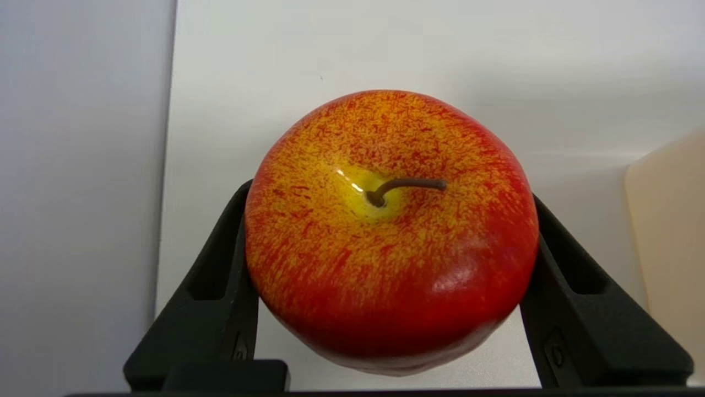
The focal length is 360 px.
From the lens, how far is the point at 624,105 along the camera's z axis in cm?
17.4

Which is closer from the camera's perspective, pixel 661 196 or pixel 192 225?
pixel 661 196

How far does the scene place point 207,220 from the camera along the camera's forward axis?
6.83 inches

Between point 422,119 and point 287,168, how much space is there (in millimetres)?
35

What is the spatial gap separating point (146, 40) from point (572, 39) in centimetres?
22.5

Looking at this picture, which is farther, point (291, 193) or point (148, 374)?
point (291, 193)

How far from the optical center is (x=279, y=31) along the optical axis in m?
0.200

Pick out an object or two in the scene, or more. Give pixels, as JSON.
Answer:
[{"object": "apple", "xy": [391, 231]}]

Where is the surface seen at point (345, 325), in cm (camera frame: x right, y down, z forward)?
(-0.2, 2.3, 6.7)

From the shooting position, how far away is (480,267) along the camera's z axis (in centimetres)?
6.9

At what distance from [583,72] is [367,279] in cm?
17.9

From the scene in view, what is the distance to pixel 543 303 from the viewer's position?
0.271ft

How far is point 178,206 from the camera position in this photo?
0.579 ft

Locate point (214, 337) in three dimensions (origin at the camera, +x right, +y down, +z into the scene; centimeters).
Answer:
(-2.7, 2.5, 6.6)

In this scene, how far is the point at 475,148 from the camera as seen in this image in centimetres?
8.3

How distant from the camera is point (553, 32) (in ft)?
0.614

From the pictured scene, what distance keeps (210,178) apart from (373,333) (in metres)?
0.142

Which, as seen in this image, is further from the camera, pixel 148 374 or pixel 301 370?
pixel 301 370
